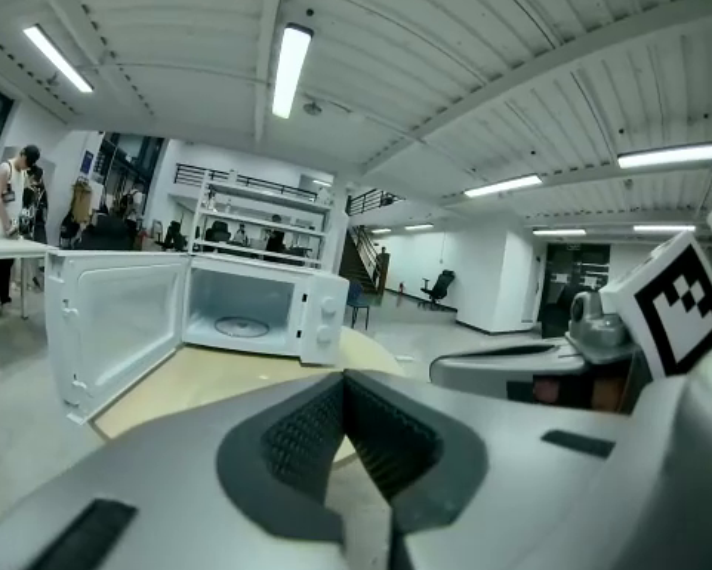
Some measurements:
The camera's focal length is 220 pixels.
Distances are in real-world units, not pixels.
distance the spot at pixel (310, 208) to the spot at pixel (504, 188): 2.9 m
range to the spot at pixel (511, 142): 2.2 m
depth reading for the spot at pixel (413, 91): 1.8 m
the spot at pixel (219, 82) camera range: 1.6 m
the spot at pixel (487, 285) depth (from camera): 4.7 m
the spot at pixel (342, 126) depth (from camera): 2.6 m
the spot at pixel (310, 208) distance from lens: 3.3 m
